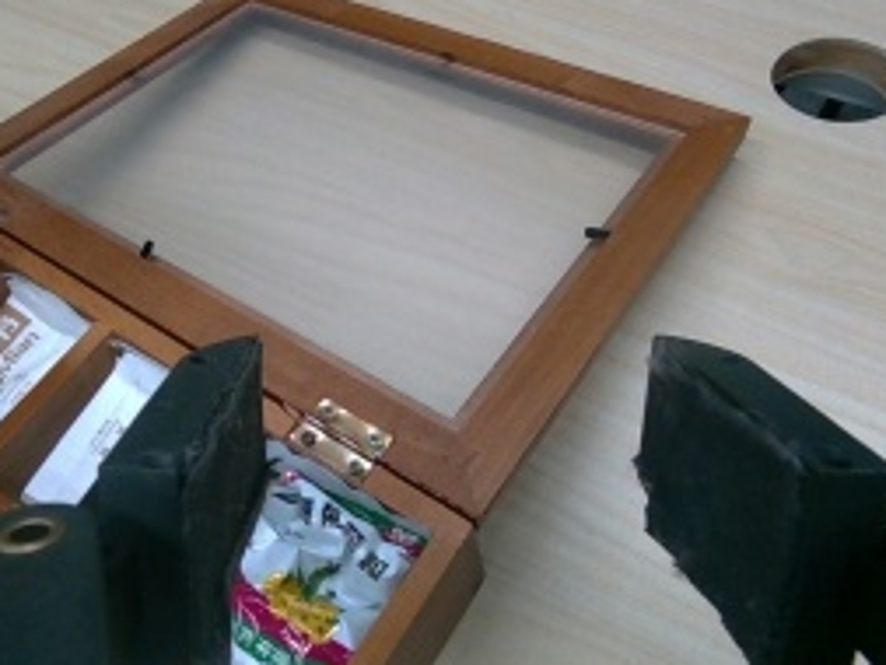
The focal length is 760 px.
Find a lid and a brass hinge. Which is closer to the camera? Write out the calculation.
Lid: at (334, 180), depth ≈ 32.1 cm
Brass hinge: at (344, 442), depth ≈ 20.0 cm
Depths: 20.0 < 32.1
Closer: brass hinge
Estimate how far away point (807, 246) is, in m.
0.266
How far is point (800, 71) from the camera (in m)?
0.310
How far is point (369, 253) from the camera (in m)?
0.297
